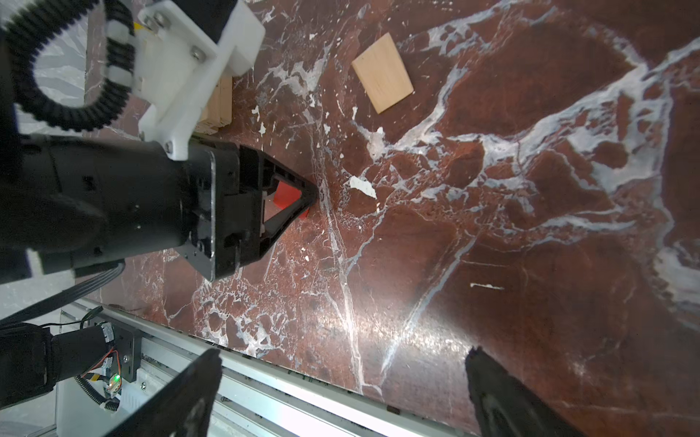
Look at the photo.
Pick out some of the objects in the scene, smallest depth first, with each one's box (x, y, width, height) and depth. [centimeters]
1. wooden block: [352, 33, 61, 80], 17.4 cm
2. wooden block: [200, 83, 21, 45], 26.7 cm
3. wooden block: [219, 75, 14, 51], 27.9 cm

